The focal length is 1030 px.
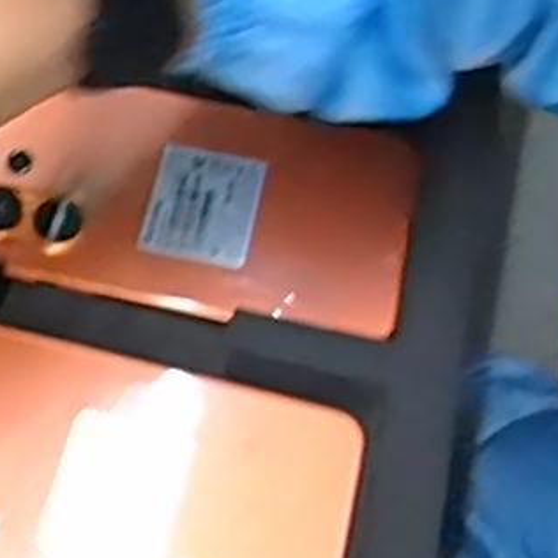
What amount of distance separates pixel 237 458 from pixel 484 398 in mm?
323

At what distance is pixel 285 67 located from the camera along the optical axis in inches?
10.17

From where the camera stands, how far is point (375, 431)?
31.3 cm

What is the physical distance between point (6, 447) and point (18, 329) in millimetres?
39

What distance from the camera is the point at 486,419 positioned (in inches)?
23.33

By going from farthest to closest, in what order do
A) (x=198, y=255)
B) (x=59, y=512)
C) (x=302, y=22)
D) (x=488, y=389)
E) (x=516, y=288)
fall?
(x=516, y=288) > (x=488, y=389) > (x=198, y=255) > (x=59, y=512) > (x=302, y=22)

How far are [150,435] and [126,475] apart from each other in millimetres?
14

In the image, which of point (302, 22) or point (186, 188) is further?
point (186, 188)

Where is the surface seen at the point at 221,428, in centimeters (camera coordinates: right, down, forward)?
(-1.8, 4.5, 31.6)

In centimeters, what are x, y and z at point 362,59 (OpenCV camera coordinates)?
(2.1, -5.6, 25.9)

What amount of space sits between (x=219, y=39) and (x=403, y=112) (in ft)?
0.19

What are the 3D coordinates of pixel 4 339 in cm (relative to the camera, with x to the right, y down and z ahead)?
(-8.8, 2.0, 32.4)

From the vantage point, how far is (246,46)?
0.25 metres

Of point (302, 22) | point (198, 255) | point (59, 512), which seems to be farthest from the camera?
point (198, 255)

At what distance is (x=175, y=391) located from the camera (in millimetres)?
319

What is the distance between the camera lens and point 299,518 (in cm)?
30.9

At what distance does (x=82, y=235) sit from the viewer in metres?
0.34

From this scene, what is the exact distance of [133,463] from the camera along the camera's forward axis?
31.1cm

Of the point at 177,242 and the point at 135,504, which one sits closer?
the point at 135,504

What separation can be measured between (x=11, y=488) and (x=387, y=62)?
16.4 centimetres

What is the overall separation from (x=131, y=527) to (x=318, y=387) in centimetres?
6.9

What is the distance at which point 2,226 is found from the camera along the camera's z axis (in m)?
0.34

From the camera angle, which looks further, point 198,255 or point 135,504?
point 198,255
